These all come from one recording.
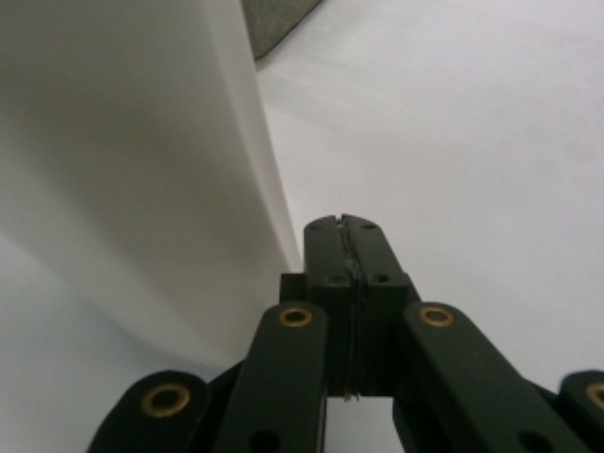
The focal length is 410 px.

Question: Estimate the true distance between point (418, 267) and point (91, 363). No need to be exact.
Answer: About 122 millimetres

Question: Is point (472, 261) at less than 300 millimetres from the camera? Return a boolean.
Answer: True

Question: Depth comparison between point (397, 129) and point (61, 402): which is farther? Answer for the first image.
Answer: Point (397, 129)

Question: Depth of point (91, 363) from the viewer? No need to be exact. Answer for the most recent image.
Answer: About 144 millimetres

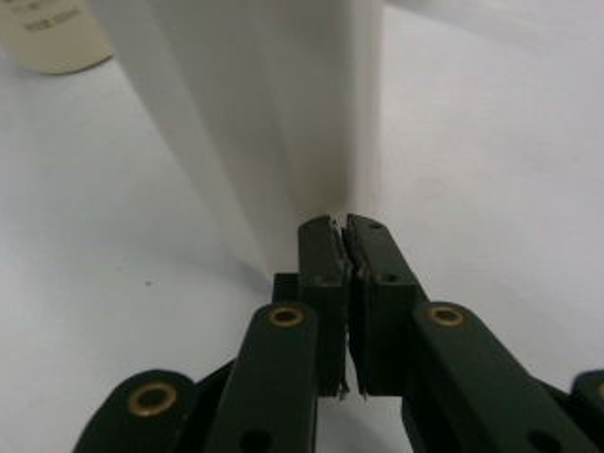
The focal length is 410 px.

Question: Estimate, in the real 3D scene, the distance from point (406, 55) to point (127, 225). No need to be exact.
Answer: About 136 millimetres

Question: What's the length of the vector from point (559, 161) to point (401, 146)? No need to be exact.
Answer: About 55 millimetres

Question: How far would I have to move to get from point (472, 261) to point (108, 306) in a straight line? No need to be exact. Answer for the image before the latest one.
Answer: About 132 millimetres

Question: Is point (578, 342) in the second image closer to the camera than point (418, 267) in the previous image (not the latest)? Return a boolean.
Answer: True

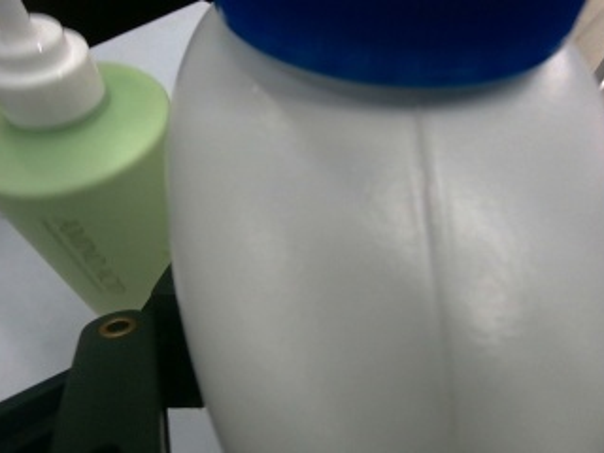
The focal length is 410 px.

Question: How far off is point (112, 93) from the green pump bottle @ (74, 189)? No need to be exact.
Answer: About 43 millimetres

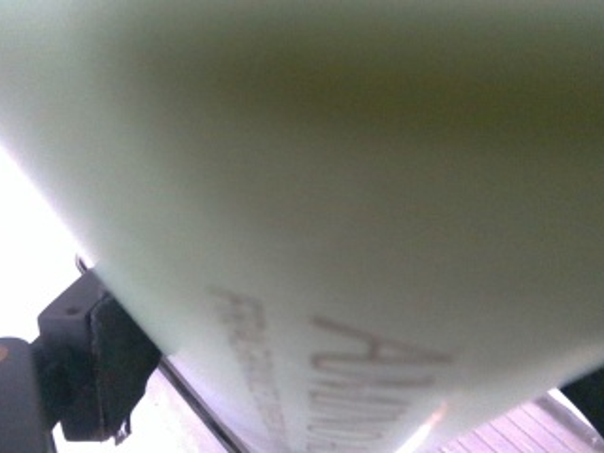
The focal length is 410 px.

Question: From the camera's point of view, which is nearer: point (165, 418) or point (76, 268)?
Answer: Point (165, 418)

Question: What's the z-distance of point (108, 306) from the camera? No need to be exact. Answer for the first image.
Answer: About 145 millimetres

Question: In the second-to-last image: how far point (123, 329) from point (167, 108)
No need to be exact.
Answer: About 109 millimetres

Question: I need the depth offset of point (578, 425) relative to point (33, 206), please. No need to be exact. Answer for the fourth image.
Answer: About -66 millimetres

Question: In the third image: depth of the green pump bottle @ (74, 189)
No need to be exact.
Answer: About 141 millimetres

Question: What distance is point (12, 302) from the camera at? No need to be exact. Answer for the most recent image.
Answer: About 249 millimetres

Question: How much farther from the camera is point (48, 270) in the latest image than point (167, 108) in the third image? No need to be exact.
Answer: 103 millimetres

